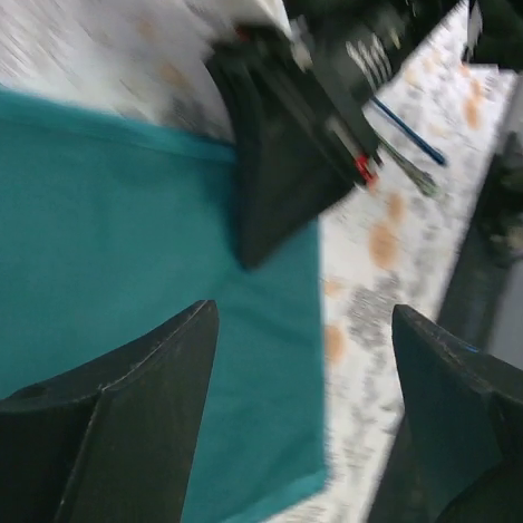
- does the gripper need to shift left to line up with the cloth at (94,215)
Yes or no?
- yes
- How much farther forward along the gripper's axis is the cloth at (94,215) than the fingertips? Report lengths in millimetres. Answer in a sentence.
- The cloth at (94,215) is 70mm ahead.
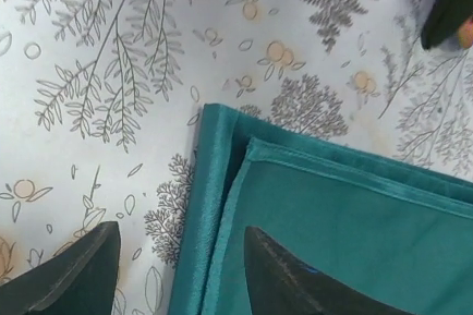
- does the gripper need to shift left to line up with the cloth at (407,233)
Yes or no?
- no
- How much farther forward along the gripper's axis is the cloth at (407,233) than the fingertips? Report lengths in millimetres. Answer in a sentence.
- The cloth at (407,233) is 58mm ahead.
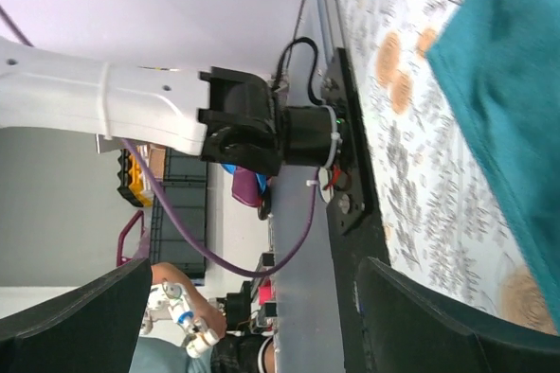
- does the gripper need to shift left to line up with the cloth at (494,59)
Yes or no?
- no
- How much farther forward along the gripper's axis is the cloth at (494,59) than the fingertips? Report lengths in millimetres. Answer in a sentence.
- The cloth at (494,59) is 87mm ahead.
